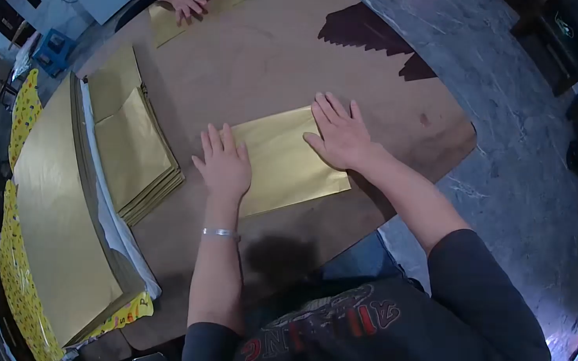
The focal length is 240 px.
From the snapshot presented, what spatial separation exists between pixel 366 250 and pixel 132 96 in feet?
2.070

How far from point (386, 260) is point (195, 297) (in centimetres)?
36.5

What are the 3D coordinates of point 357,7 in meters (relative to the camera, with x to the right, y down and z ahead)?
(0.165, -0.435, 0.472)

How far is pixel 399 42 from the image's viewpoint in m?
0.449

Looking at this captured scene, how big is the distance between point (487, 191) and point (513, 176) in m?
0.191

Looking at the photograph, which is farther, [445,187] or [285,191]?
[445,187]

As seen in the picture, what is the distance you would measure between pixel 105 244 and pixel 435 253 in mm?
559

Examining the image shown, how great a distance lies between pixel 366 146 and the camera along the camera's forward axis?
37.9cm

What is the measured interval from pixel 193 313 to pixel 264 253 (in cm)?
16.5

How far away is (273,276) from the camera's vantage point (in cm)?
40.3

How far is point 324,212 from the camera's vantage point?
40.6 centimetres

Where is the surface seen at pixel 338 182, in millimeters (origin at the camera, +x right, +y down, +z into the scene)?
(85, 4, 411)

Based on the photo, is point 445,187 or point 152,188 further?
point 445,187

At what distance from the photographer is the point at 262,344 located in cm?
22.3

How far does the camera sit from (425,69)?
439 mm

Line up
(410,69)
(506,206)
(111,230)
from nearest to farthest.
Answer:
(111,230)
(410,69)
(506,206)

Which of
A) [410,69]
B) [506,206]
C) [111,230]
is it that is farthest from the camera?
[506,206]

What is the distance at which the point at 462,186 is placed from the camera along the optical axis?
0.851 meters

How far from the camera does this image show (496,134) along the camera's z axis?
0.843 metres

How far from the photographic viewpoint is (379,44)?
17.84 inches

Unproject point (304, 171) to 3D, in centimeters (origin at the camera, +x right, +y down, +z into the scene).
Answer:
(2.7, -1.5, 41.6)

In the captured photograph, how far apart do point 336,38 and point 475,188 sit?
0.881 metres

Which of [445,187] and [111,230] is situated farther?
[445,187]
